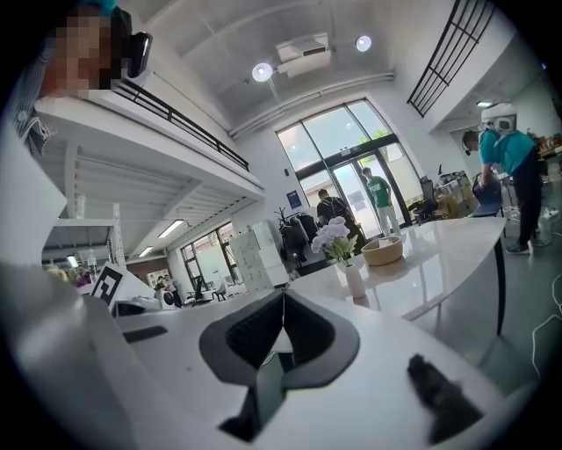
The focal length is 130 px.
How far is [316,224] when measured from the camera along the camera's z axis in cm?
336.2

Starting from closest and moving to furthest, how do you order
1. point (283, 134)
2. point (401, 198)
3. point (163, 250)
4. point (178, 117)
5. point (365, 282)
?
point (365, 282)
point (178, 117)
point (401, 198)
point (283, 134)
point (163, 250)

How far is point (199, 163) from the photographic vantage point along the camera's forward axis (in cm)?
172.6

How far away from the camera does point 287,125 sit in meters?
4.097

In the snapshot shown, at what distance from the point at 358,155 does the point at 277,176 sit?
8.540ft

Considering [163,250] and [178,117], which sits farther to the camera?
[163,250]

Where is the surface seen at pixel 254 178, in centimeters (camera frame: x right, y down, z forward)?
(-80.5, -121.7, 340.6)

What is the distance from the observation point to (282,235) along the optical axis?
3.128m

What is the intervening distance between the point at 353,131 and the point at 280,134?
2526 mm

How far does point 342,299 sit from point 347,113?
5.701m

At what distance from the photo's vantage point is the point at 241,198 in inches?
159.82

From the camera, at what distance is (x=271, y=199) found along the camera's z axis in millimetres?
3901

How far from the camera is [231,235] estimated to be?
4586 millimetres

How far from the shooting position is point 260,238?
136.78 inches

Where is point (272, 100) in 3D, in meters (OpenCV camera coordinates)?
(-0.426, -4.508, 3.801)

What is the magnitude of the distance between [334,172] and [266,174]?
2.089 m

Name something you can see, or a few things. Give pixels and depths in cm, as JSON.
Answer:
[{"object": "flowers", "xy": [332, 235], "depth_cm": 46.8}]

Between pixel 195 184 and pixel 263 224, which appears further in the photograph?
pixel 263 224
